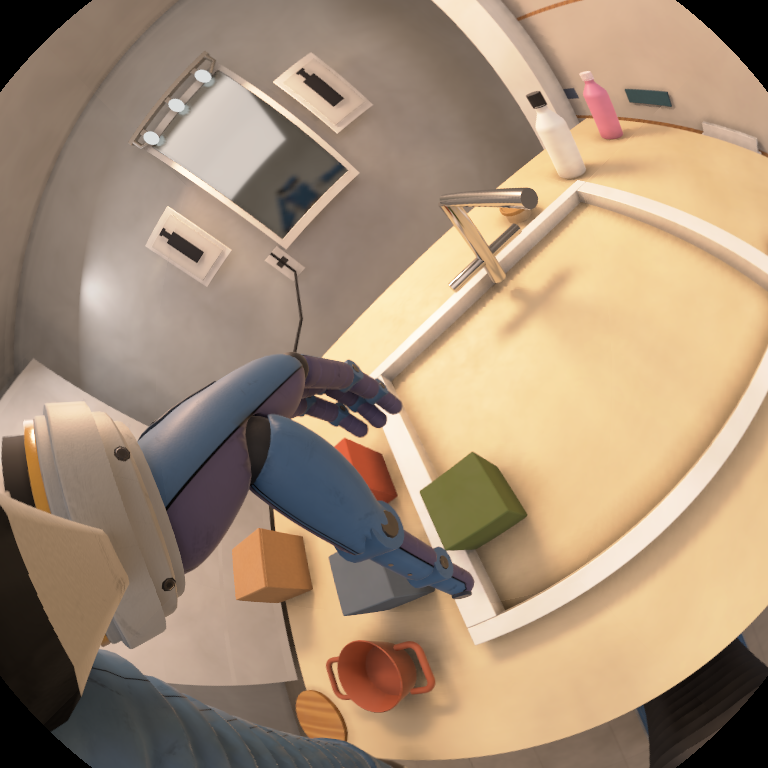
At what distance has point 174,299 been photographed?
1.320m

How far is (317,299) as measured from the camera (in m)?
1.630

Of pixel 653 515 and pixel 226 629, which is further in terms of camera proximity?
pixel 226 629

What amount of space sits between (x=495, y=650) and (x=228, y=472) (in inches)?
14.58

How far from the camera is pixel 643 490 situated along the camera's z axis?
8.16 inches

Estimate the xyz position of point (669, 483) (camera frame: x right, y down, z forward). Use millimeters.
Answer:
(301, 105, 187)

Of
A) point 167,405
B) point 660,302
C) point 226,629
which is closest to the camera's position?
point 660,302

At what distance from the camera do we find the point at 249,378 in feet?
0.310

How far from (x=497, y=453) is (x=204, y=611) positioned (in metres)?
1.598

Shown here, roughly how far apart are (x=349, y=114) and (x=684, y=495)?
1657mm

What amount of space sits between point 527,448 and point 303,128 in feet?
4.966

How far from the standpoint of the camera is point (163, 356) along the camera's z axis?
149.1 centimetres

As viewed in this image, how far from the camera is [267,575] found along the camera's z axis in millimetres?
402

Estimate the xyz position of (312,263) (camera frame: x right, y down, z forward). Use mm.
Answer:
(-397, -669, 1486)

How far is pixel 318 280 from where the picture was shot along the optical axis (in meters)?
1.560

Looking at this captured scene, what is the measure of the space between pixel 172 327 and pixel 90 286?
0.657 m

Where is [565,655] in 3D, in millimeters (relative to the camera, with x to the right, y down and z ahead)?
(195, 291, 168)

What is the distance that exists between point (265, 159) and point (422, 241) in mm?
1000

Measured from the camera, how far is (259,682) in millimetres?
800

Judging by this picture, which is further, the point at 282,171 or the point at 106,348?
the point at 106,348

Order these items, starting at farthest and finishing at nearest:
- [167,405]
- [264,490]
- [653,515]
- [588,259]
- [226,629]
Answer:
1. [167,405]
2. [226,629]
3. [588,259]
4. [653,515]
5. [264,490]

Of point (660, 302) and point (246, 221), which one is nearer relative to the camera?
point (660, 302)

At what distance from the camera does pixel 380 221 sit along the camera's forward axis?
4.731 ft
